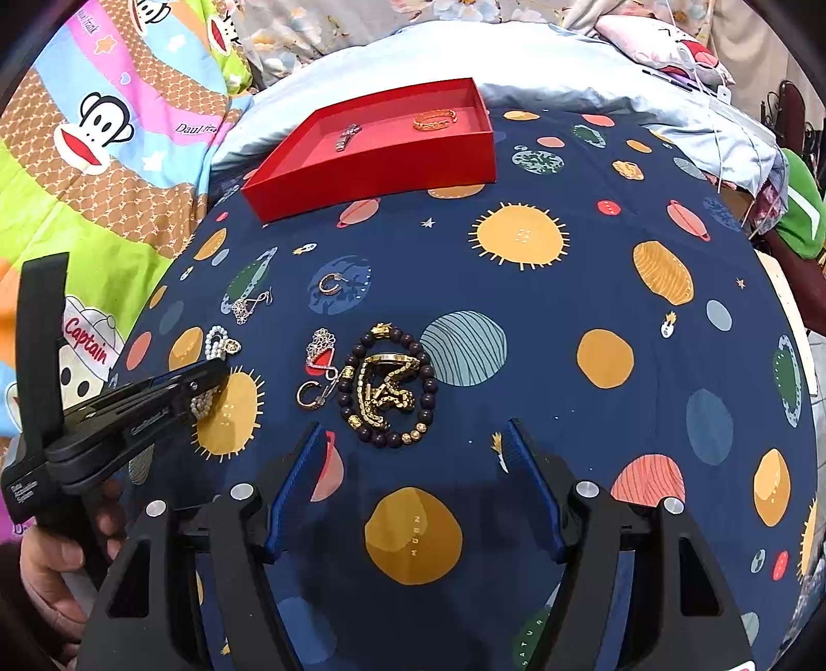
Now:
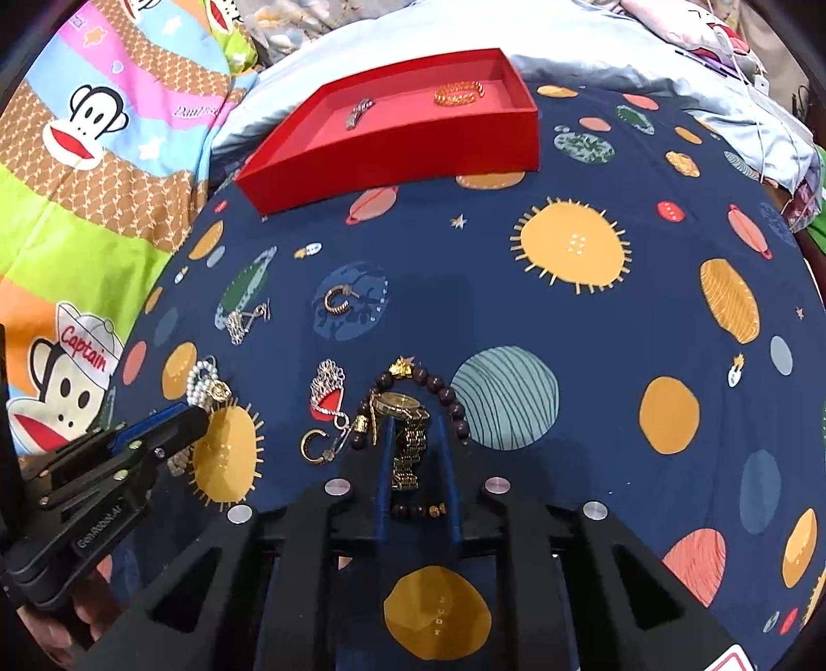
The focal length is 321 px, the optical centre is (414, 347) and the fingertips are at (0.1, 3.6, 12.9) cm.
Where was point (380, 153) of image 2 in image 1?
[365, 170]
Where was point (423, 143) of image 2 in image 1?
[401, 161]
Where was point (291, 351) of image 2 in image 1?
[289, 325]
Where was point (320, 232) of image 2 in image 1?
[315, 234]
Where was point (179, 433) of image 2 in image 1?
[208, 373]
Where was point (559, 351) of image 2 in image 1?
[506, 311]
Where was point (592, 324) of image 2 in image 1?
[535, 293]
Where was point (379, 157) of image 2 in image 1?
[364, 174]
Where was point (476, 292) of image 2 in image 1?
[440, 274]
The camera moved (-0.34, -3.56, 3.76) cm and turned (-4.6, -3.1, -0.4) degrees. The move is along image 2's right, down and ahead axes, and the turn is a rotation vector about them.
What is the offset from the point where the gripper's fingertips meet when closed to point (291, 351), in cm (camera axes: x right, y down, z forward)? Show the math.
In image 1: (289, 325)
Lens distortion: small
Without the rotation = (289, 325) rotated by (4.6, 3.1, 0.4) degrees = (308, 299)
Parallax in y = 299 - 351 = -52 px
Pixels from centre = 299 - 347 = -48 px
Depth = (focal length · move down - pixels from centre · move ahead) / parallax = (321 · (-3.56) - (-48) · 3.76) / (-52) = (-1142.76 - (-180.48)) / (-52) = -962.28 / (-52) = 18.5 cm
Right of the camera ≈ -7.5 cm
Down from the camera ≈ 0.2 cm
From the fingertips = (right, down, depth) - fingertips = (-7.5, 0.2, 18.5) - (0.1, 3.6, 12.9) = (-7.6, -3.4, 5.6) cm
Between the fingers? no
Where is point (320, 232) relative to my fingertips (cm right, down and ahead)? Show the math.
In image 1: (315, 234)
Lens distortion: small
Without the rotation = (315, 234) rotated by (4.6, 3.1, 0.4) degrees = (332, 205)
Parallax in y = 205 - 232 = -27 px
Pixels from centre = 205 - 347 = -142 px
Depth = (focal length · move down - pixels from centre · move ahead) / parallax = (321 · (-3.56) - (-142) · 3.76) / (-27) = (-1142.76 - (-533.92)) / (-27) = -608.84 / (-27) = 22.5 cm
Right of the camera ≈ -7.1 cm
Down from the camera ≈ -8.7 cm
From the fingertips = (right, down, depth) - fingertips = (-7.1, -8.7, 22.5) - (0.1, 3.6, 12.9) = (-7.2, -12.3, 9.6) cm
Between the fingers? no
